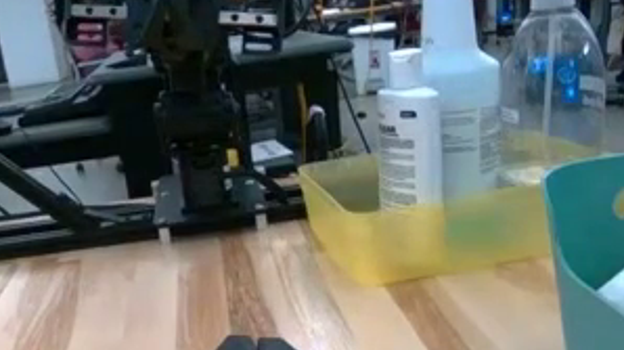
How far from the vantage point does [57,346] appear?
51.4 cm

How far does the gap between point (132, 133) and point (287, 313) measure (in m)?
0.721

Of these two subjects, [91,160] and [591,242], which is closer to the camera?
[591,242]

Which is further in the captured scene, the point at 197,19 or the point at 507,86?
the point at 507,86

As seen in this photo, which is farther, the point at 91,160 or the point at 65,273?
the point at 91,160

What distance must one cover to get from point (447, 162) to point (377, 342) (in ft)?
0.641

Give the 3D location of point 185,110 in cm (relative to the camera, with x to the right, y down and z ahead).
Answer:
(-13.7, -6.9, 72.4)

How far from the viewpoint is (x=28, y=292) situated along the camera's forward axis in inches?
24.58

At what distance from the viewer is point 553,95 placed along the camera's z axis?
63.6 cm

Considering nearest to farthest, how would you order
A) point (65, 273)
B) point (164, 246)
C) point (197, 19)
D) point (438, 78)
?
1. point (197, 19)
2. point (438, 78)
3. point (65, 273)
4. point (164, 246)

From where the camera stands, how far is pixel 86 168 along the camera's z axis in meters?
1.187

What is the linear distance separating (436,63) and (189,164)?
11.13 inches

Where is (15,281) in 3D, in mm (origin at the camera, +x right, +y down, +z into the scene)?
(-303, 108, 651)

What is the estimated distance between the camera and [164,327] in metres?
0.533

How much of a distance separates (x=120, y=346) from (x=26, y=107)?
2.889ft

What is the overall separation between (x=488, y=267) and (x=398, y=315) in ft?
0.374

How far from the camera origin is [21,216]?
826mm

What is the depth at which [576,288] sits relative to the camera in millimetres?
395

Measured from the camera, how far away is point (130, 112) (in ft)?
3.834

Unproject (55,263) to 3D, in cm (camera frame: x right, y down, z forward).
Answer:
(-27.7, 9.4, 69.7)

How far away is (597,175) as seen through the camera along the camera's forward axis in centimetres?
45.2

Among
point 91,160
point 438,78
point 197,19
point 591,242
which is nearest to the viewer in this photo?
point 591,242

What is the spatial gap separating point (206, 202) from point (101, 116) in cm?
54.0
